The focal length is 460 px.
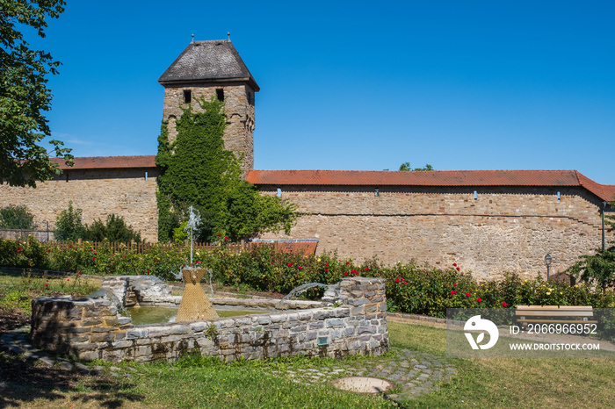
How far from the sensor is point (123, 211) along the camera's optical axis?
23.2m

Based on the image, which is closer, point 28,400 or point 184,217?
point 28,400

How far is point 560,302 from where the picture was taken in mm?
11641

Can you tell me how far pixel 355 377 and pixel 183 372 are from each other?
2462 mm

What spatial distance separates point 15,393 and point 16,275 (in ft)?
36.3

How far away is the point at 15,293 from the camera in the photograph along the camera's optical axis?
9477mm

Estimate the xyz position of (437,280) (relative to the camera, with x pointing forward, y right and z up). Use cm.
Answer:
(1242, 351, -205)

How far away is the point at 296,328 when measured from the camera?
24.5 feet

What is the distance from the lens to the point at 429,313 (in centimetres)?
1245

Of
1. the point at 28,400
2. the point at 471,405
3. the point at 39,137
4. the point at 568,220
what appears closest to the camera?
the point at 28,400

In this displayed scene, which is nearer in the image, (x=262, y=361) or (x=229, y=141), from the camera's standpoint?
(x=262, y=361)

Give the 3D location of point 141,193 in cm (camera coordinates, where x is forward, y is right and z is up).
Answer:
(2319, -833, 55)

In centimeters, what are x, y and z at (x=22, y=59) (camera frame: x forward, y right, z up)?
(1310, -810, 413)

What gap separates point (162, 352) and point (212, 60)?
66.2ft

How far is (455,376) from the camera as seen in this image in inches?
273

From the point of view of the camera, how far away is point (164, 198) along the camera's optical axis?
22562 millimetres

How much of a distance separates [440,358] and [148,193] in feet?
60.9

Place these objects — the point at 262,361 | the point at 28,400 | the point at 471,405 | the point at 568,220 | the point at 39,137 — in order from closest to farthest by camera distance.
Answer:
1. the point at 28,400
2. the point at 471,405
3. the point at 262,361
4. the point at 39,137
5. the point at 568,220

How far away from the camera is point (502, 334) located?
1052 centimetres

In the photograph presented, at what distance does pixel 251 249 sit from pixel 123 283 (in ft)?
20.5

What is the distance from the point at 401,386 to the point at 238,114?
1866 cm

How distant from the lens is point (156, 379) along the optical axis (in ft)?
18.2

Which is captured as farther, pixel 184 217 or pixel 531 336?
pixel 184 217
